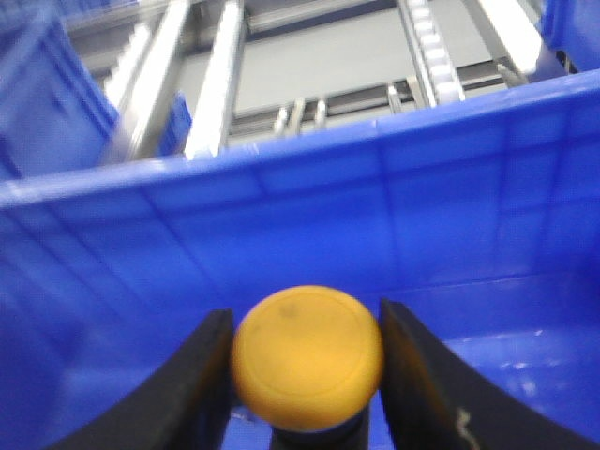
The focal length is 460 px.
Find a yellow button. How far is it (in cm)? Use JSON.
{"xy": [307, 352], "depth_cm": 9.7}
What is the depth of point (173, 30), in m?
0.72
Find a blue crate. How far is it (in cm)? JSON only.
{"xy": [57, 117], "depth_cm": 48.2}
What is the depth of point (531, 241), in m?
0.29
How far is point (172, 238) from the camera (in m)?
0.29
